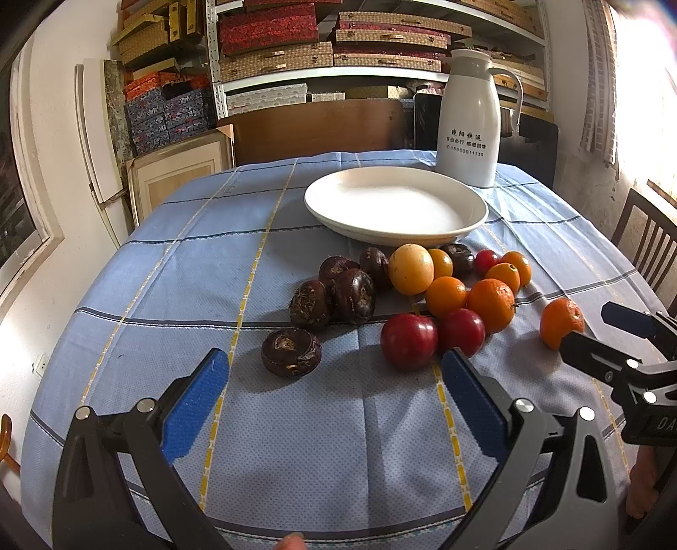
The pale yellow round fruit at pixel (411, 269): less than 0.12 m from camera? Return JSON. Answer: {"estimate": false}
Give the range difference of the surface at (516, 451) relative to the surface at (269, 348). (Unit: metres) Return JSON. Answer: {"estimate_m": -0.130}
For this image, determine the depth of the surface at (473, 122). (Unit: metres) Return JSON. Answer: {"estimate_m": 0.382}
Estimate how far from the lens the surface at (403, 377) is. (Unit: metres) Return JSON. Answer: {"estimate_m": 0.171}
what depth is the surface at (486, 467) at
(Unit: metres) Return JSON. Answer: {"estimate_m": 0.108}
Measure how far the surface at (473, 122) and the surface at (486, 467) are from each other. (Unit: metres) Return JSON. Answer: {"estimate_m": 0.527}
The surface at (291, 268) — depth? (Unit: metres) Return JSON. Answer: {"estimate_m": 0.278}
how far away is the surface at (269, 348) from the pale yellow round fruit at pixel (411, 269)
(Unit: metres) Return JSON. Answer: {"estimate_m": 0.125}
